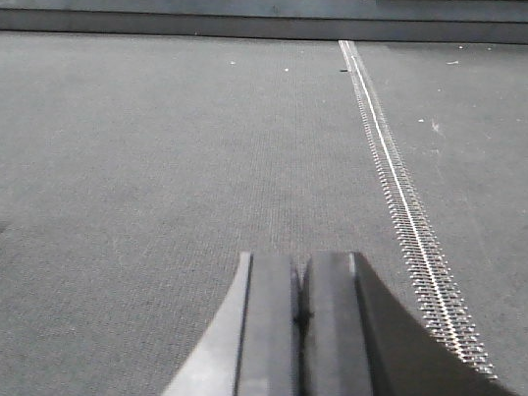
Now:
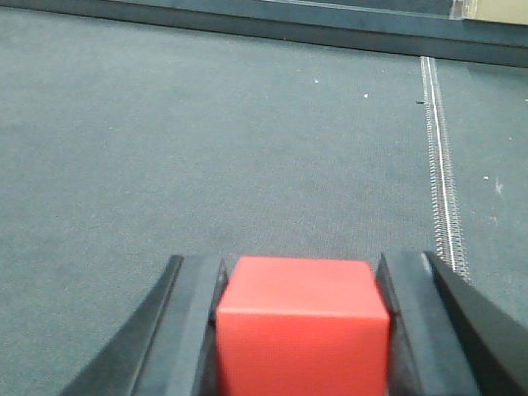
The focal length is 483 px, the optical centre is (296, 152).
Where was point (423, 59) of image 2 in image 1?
[342, 42]
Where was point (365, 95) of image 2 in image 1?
[286, 69]
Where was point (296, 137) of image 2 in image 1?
[213, 105]
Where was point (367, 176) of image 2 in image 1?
[295, 129]
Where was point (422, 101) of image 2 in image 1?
[345, 69]
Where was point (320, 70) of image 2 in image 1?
[235, 54]
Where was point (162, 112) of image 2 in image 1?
[52, 96]
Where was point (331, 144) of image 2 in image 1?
[252, 108]
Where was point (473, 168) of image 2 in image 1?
[407, 114]
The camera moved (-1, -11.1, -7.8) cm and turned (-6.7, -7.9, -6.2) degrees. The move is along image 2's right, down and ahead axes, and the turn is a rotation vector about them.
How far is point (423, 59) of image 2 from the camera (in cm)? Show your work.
Same point in image 1: (342, 42)
Lens distortion: small
Without the rotation = (342, 42) rotated by (6.7, 7.9, 6.2) degrees = (429, -13)
Parallax in y = -13 - 59 = -72 px
Pixels from centre = -13 - 152 = -165 px
Depth = (focal length × move down - pixels from centre × move ahead) / parallax = (483 × (-11.1) - (-165) × (-7.8)) / (-72) = (-5361.3 - 1287) / (-72) = -6648.3 / (-72) = 92.3 cm
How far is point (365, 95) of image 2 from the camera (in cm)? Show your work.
Same point in image 1: (286, 69)
Lens distortion: small
Without the rotation = (286, 69) rotated by (6.7, 7.9, 6.2) degrees = (366, 12)
Parallax in y = 12 - 95 = -83 px
Pixels from centre = 12 - 152 = -140 px
Depth = (focal length × move down - pixels from centre × move ahead) / parallax = (483 × (-11.1) - (-140) × (-7.8)) / (-83) = (-5361.3 - 1092) / (-83) = -6453.3 / (-83) = 77.8 cm
